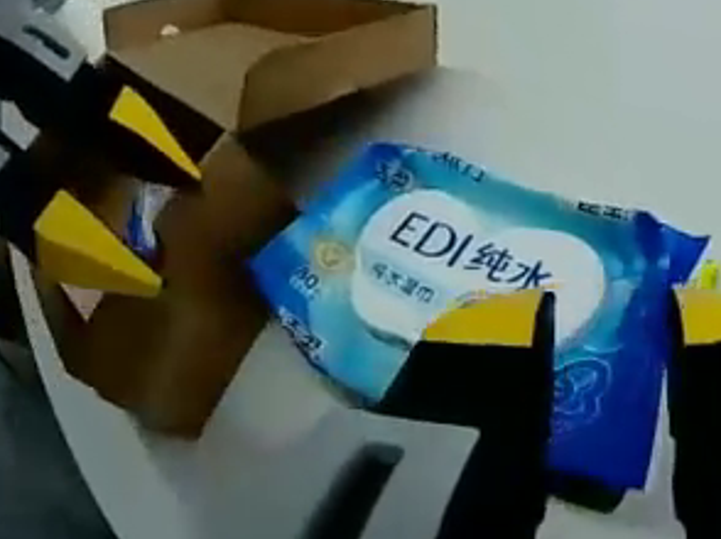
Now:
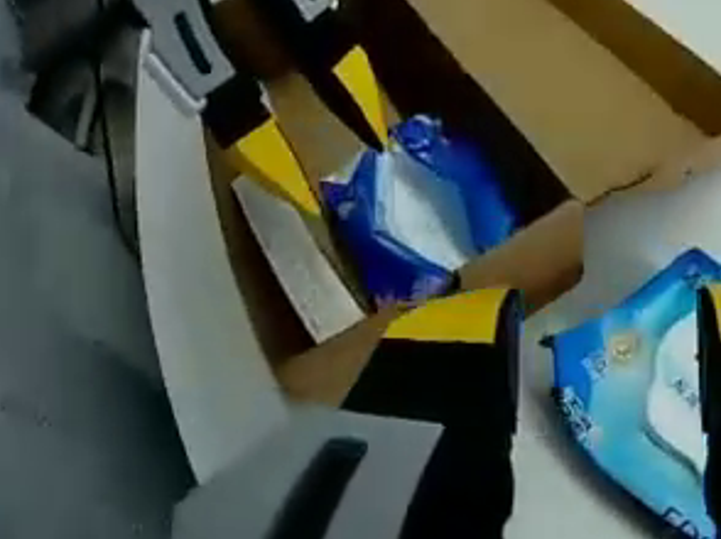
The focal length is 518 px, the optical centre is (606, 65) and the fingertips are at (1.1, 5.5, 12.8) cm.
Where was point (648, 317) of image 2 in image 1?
[342, 218]
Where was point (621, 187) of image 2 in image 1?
[282, 120]
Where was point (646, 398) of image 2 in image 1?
[350, 291]
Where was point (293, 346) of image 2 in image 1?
[121, 374]
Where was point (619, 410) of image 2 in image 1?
[341, 318]
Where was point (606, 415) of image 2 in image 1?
[331, 327]
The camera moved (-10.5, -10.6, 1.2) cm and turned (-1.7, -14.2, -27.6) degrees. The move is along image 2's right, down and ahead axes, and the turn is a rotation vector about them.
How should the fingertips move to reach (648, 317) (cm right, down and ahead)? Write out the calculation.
Match in image 1: (342, 218)
Lens distortion: too large to triangulate
Depth ≈ 22.2 cm
Right of the camera ≈ 2.0 cm
Down from the camera ≈ 11.9 cm
Offset = (right, down, depth) − fingertips = (2.0, 11.9, 22.2) − (1.1, 5.5, 12.8) = (0.9, 6.4, 9.4) cm
Would the fingertips close on that exact spot? no
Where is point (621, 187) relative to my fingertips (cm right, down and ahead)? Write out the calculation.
Match in image 1: (282, 120)
Lens distortion: too large to triangulate
Depth ≈ 23.1 cm
Right of the camera ≈ 0.7 cm
Down from the camera ≈ 5.6 cm
Offset = (right, down, depth) − fingertips = (0.7, 5.6, 23.1) − (1.1, 5.5, 12.8) = (-0.4, 0.1, 10.3) cm
Would the fingertips close on that exact spot? no
